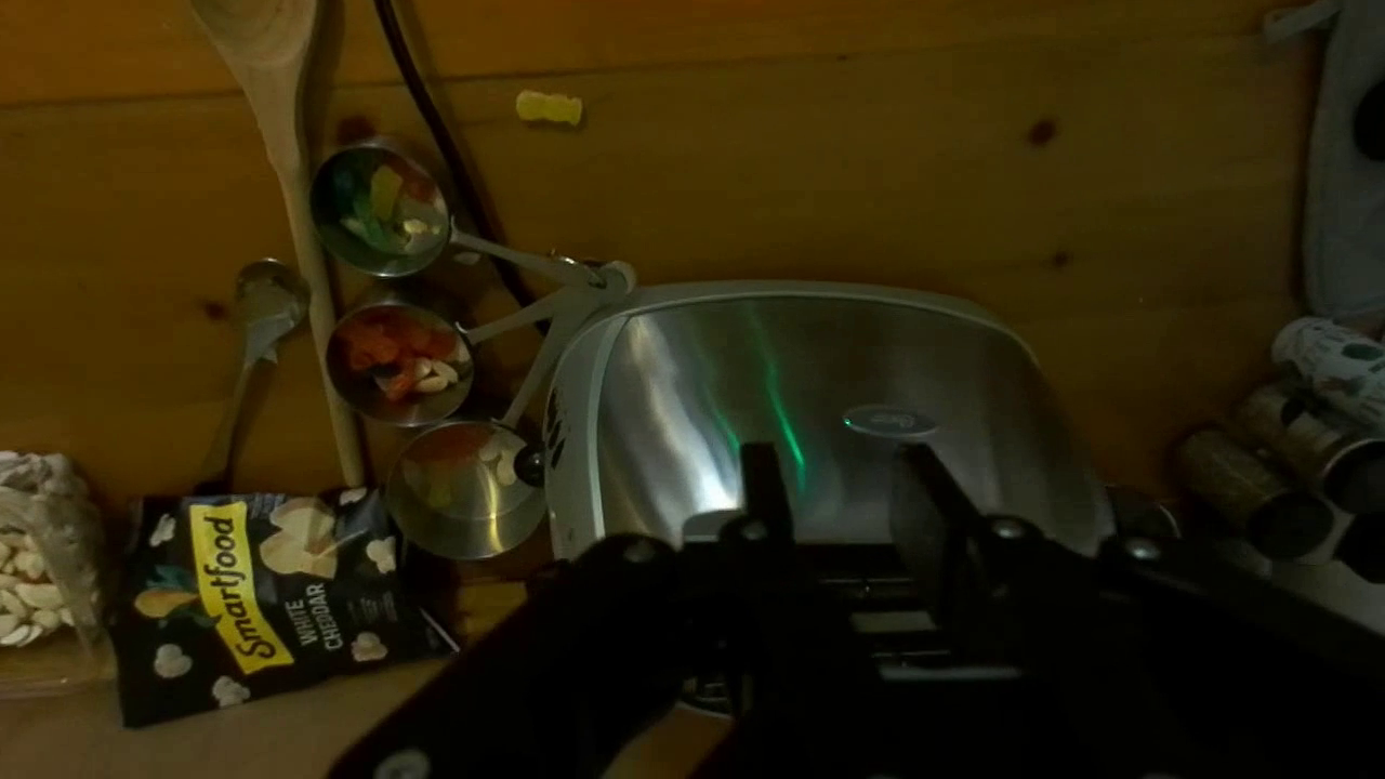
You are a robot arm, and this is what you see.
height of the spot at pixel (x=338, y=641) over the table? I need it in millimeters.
62
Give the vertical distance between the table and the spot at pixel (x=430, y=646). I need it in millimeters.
63
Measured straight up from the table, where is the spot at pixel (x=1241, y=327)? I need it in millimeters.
0
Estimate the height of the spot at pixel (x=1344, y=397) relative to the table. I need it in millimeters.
53
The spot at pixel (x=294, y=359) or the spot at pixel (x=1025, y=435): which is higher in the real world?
spot at pixel (x=1025, y=435)
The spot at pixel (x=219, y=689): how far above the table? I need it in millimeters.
67
